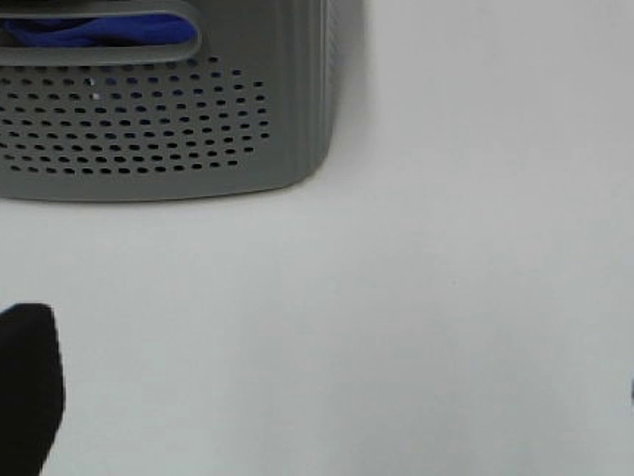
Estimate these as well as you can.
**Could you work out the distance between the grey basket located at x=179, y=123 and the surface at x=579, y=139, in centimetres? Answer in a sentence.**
The estimated distance from the surface at x=579, y=139 to the grey basket located at x=179, y=123 is 26.1 cm.

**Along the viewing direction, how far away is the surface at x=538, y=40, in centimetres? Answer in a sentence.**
Relative to the camera, the surface at x=538, y=40 sits at a depth of 52.7 cm.

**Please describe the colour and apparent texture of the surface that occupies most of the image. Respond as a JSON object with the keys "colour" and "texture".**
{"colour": "white", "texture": "smooth"}

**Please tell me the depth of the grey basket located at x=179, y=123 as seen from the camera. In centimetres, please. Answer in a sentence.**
Measured from the camera, the grey basket located at x=179, y=123 is 38.5 cm away.

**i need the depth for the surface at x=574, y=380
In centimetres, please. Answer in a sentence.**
The z-distance from the camera to the surface at x=574, y=380 is 37.6 cm.

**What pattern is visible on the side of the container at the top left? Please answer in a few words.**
Rows of small oval holes

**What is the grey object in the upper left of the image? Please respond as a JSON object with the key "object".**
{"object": "basket"}

